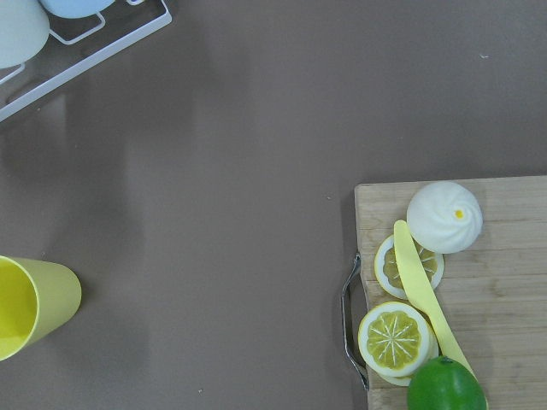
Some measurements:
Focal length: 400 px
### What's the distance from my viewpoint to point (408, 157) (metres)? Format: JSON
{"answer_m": 0.371}

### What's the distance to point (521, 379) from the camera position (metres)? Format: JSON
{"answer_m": 0.333}

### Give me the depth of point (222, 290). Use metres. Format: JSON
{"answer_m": 0.362}

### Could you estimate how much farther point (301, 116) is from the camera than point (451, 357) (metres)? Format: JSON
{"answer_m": 0.052}

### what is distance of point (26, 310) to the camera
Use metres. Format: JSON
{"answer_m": 0.354}

